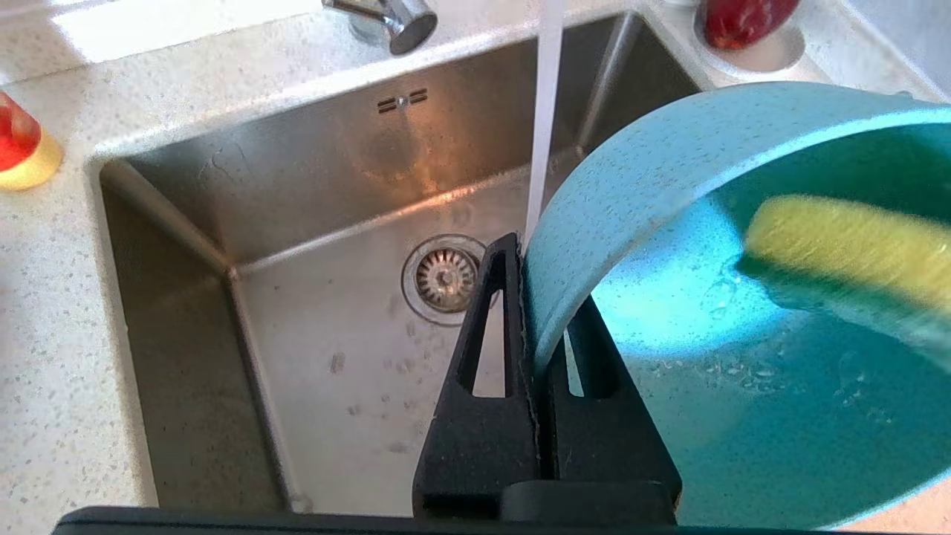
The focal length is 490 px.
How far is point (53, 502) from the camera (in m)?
0.28
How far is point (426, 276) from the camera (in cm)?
59.7
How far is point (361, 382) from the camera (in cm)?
54.1
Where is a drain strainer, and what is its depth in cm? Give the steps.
Location: (440, 268)
Edges: (428, 320), (450, 234)
Size in the image = √((450 - 428)² + (320 - 234)²) = 89 px
Actual size ≈ 11.5 cm
Depth = focal length × actual size / size in the image = 490 × 11.5 / 89 = 63.3 cm
